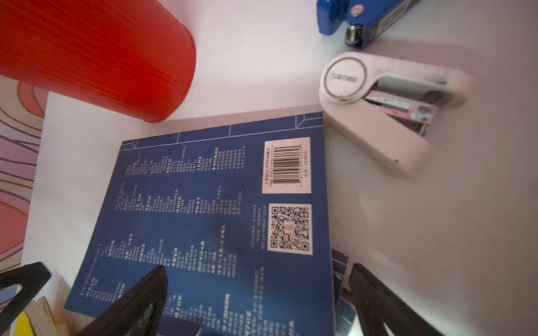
**Question:** Give the lateral move that would center the gripper on the red pen cup at (111, 53). (Unit: inches) Answer in JSON. Use signs: + is right.
**Answer:** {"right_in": -4.5}

**Question:** Along the gripper's forward direction, how far do the fingertips have left to the book at (213, 208), in inches? Answer in JSON.
**Answer:** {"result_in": 1.6}

**Question:** Shift the hand to face the book at (213, 208): how much over and up or down, in inches? Answer in JSON. Positive means right and up.
**Answer:** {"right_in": -1.3, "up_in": 0.3}

